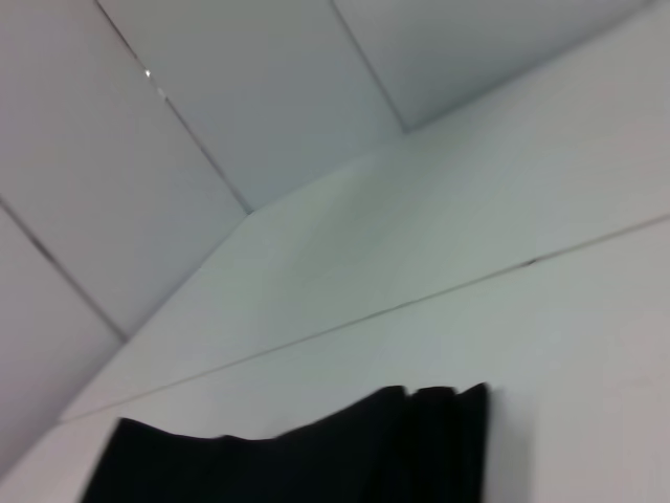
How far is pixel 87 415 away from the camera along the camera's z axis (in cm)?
79.0

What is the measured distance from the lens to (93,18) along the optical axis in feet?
3.67

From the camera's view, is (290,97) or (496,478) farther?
(290,97)

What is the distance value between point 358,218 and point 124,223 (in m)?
0.47

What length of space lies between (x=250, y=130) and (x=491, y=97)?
0.45 metres

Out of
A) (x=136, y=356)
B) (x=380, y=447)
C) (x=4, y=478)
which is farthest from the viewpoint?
(x=136, y=356)

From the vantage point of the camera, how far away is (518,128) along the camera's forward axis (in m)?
0.75

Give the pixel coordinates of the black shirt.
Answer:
(313, 450)

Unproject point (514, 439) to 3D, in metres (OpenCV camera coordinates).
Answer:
(0.085, 0.091, 0.313)

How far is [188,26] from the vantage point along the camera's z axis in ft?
3.59

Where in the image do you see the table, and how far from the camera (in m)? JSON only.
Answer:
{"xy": [504, 211], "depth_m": 0.563}

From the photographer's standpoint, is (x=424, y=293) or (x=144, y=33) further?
(x=144, y=33)

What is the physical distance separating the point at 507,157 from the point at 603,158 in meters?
0.15

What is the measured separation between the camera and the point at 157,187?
1.15m

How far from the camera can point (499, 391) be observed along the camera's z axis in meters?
0.35

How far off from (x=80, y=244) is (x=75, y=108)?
0.23m

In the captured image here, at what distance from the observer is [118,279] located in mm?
1056

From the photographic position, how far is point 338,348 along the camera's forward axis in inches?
20.61

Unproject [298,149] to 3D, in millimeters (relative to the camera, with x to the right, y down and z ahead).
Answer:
(-77, -189, 1156)
